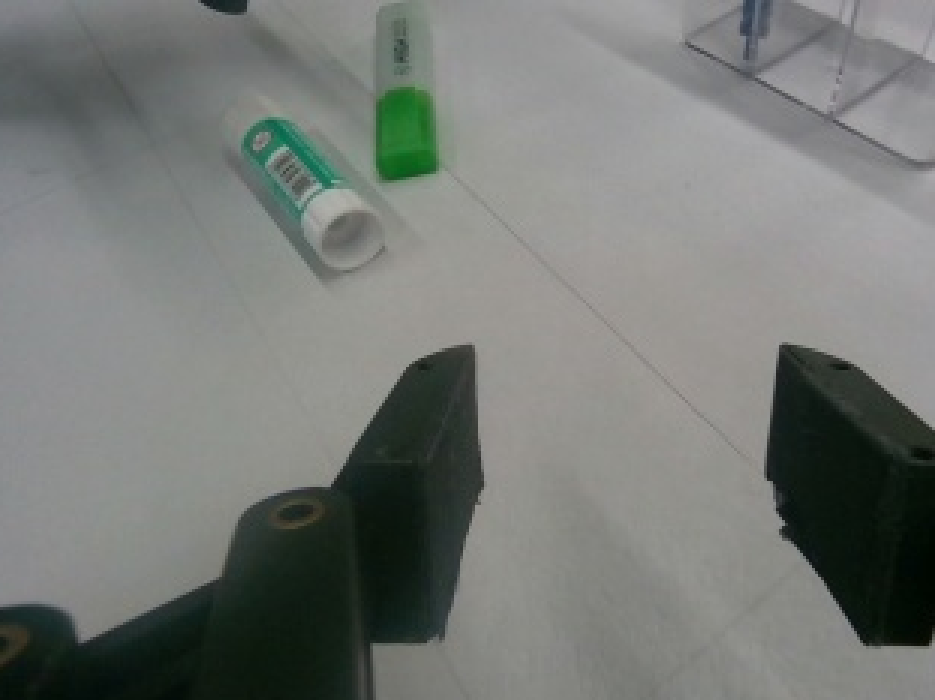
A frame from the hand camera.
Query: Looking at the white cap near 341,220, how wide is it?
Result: Something like 2.7 cm.
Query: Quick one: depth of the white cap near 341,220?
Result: Around 21.9 cm.
